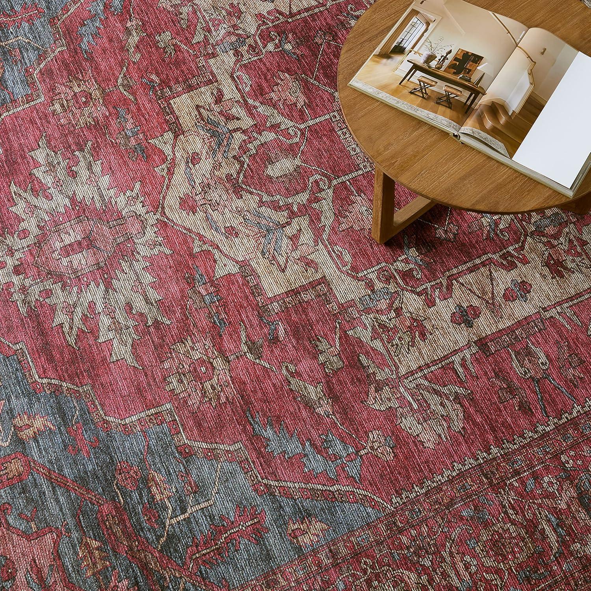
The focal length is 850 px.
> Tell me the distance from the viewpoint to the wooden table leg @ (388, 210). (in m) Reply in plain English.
1.91 meters from the camera.
